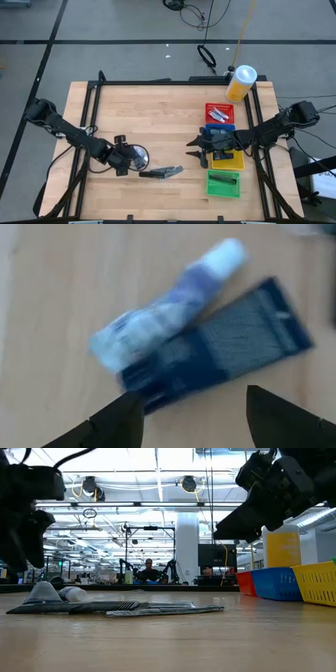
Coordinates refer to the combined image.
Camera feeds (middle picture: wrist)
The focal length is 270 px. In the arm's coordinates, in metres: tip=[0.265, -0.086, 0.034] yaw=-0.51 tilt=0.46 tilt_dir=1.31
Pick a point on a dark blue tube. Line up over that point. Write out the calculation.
Dark blue tube: at (220, 346)
Spot straight below the gripper: (195, 391)
Gap right in the image ≈ 0.013 m
Gap up in the image ≈ 0.023 m
Image right, in the arm's axes = (cos(yaw), sin(yaw)) = (cos(-0.51), sin(-0.51)) = (0.873, -0.488)
Image up, in the arm's axes = (-sin(yaw), cos(yaw)) = (0.488, 0.873)
Move = gap right × image right + gap up × image up = 0.013 × (0.873, -0.488) + 0.023 × (0.488, 0.873) = (0.023, 0.014) m
New position = tip + move = (0.265, -0.086) + (0.023, 0.014) = (0.288, -0.072) m
Length of the move = √(0.023² + 0.014²) = 0.027 m
Lined up already (within 0.02 m)? 0.027 ≥ 0.02, so no
